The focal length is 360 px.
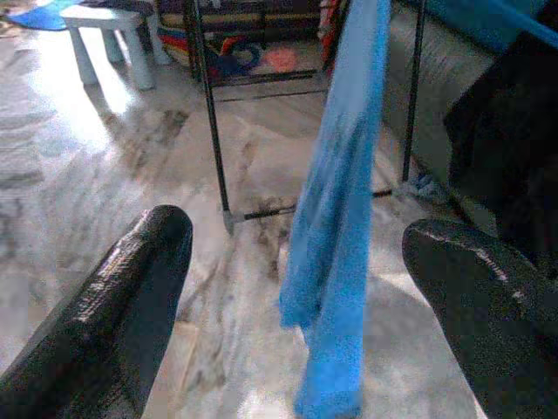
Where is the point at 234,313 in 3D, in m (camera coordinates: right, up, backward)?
(-0.117, -0.240, -0.836)

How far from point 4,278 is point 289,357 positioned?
28.90 inches

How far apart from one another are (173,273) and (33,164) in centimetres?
133.4

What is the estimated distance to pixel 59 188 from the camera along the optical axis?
107.8 cm

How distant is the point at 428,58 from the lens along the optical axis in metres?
0.988

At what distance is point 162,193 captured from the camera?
1076 millimetres

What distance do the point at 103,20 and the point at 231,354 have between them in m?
1.240

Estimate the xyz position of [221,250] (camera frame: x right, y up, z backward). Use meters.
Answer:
(-0.168, -0.103, -0.950)

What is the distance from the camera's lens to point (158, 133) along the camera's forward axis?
1260mm

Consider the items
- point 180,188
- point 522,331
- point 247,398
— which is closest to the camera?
point 522,331

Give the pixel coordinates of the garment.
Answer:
[339,200]

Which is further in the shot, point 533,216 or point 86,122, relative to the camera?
point 86,122

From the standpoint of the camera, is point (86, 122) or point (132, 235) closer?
point (132, 235)

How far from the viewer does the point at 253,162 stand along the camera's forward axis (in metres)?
1.182

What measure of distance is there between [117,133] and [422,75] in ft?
3.380

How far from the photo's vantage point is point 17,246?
0.941 m

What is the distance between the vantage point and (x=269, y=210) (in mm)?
1028

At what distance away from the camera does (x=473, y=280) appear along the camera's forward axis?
0.242 ft
